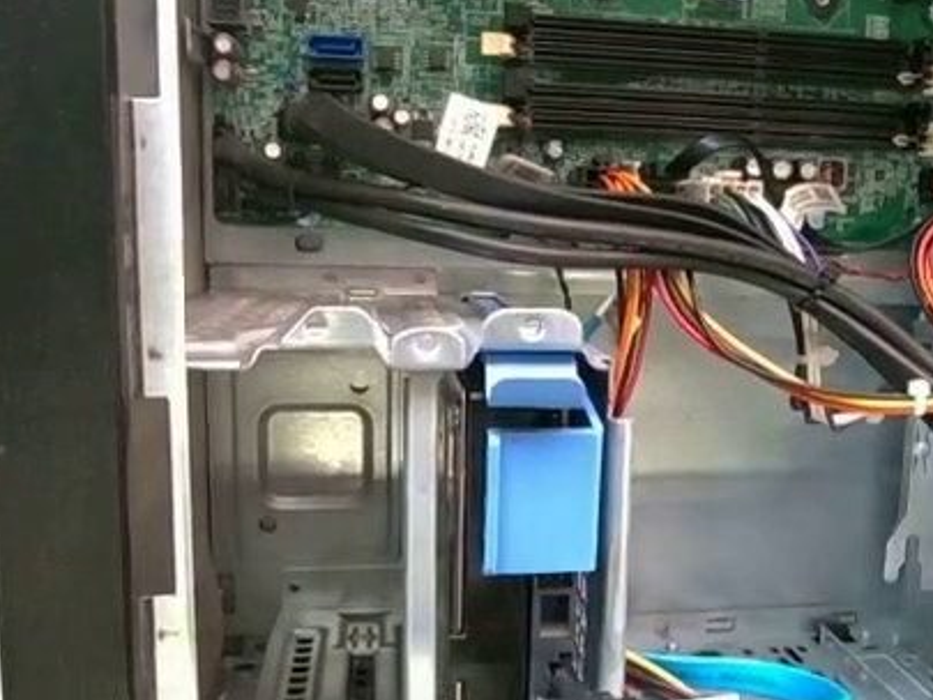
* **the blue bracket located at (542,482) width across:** 2.1 centimetres
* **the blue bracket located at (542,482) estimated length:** 4.0 centimetres
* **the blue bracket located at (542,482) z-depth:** 16.3 centimetres
